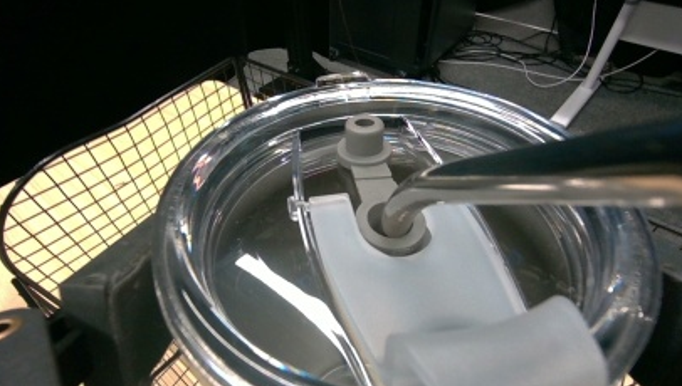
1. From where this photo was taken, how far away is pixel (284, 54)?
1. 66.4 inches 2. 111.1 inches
1
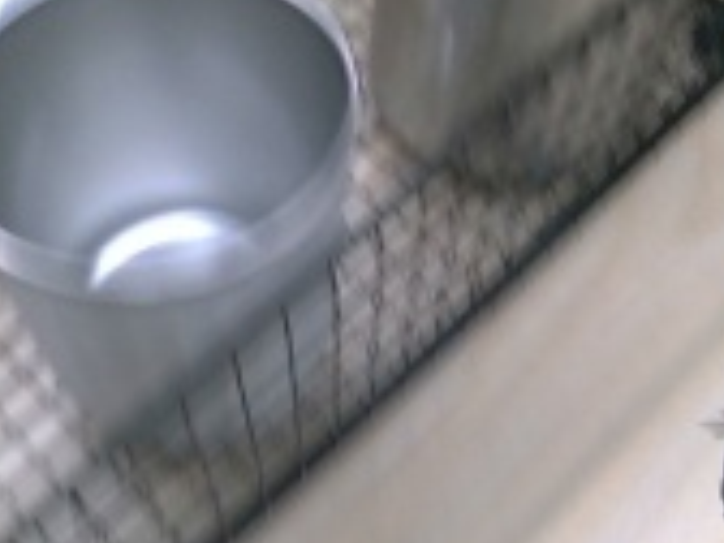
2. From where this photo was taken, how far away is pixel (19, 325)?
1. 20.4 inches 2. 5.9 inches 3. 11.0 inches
3
